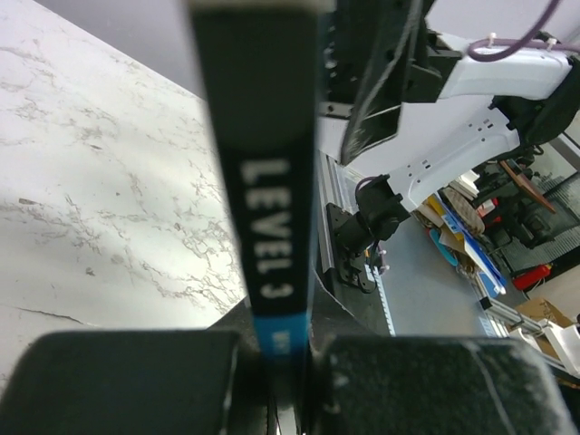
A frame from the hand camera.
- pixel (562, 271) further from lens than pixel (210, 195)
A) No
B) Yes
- B
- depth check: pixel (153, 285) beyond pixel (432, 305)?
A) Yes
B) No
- B
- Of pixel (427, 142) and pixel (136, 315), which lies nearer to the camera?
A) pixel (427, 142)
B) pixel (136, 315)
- B
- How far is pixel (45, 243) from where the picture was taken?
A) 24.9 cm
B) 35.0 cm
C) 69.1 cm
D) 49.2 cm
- B
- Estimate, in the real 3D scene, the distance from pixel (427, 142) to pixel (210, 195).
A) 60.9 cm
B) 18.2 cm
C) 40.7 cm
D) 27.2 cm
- A
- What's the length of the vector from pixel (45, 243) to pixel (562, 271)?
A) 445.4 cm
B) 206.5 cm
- A
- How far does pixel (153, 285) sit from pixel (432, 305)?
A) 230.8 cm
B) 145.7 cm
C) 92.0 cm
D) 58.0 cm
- D
